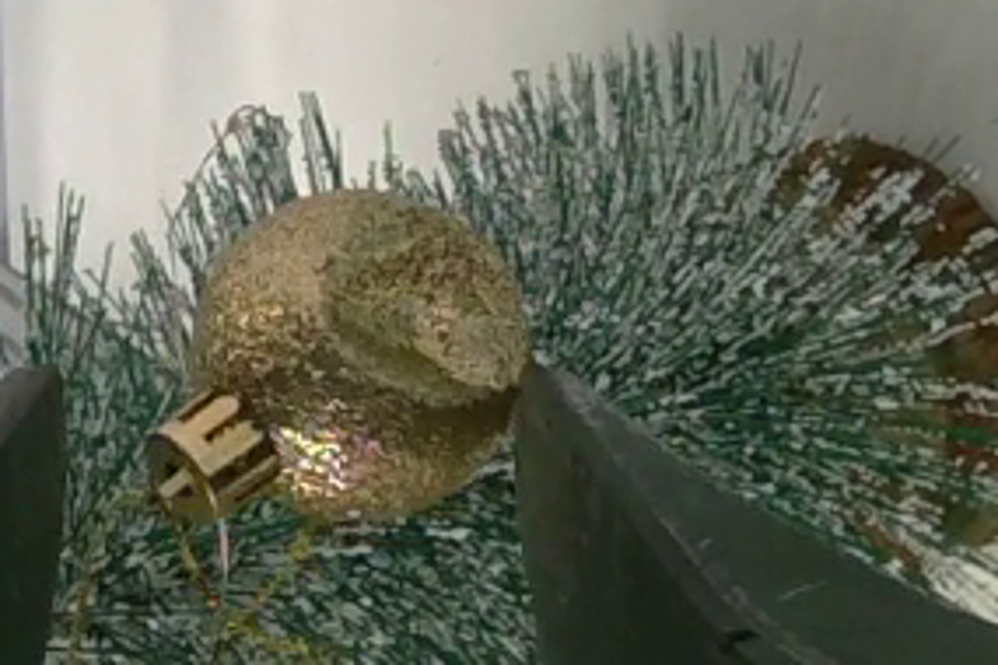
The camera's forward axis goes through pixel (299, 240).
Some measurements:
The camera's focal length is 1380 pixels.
Query: If the camera's axes are x right, y down, z forward, what are the coordinates of the gold glitter ball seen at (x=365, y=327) relative to the camera, in meters?
Result: (0.007, 0.009, 0.145)
